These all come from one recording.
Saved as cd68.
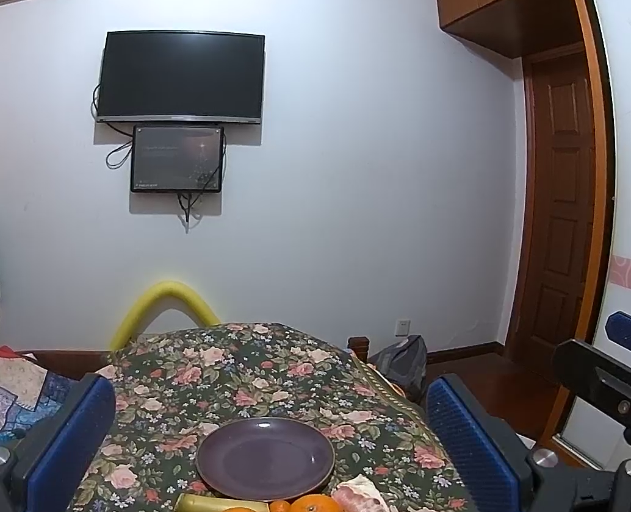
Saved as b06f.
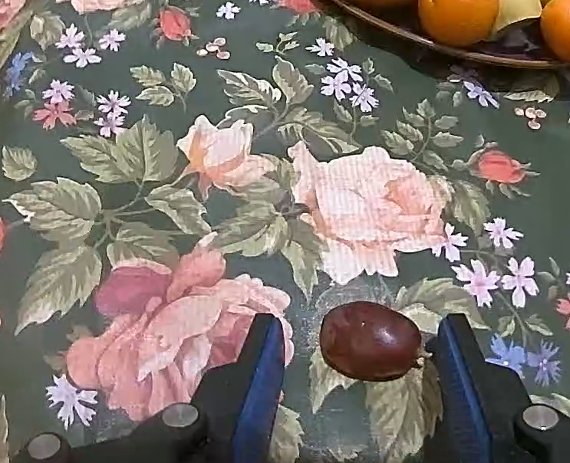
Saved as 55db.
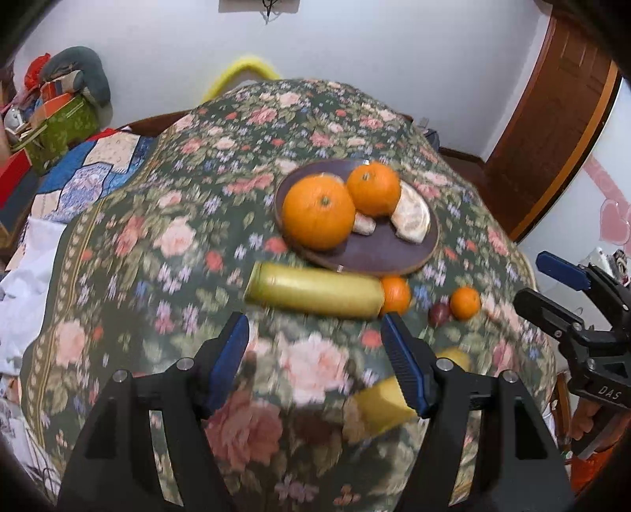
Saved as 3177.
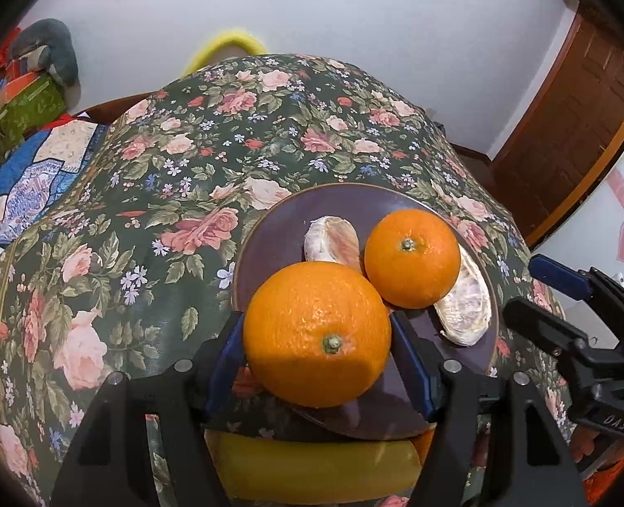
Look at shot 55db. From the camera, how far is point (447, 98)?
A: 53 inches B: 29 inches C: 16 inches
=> A: 53 inches
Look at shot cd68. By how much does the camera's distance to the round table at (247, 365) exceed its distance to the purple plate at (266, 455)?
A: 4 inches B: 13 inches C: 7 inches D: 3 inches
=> B: 13 inches
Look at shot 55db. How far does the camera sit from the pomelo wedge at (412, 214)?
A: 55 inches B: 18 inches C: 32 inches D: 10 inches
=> D: 10 inches
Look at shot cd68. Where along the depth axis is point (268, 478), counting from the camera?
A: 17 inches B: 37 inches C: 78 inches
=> A: 17 inches
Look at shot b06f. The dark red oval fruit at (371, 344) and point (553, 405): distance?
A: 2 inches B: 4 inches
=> A: 2 inches
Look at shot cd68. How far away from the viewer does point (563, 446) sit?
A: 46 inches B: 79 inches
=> A: 46 inches
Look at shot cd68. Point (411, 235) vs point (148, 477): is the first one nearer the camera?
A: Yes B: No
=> B: No
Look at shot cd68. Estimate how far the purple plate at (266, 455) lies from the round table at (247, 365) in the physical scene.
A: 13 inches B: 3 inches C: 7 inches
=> A: 13 inches
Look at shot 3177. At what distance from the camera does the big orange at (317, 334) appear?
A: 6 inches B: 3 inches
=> B: 3 inches
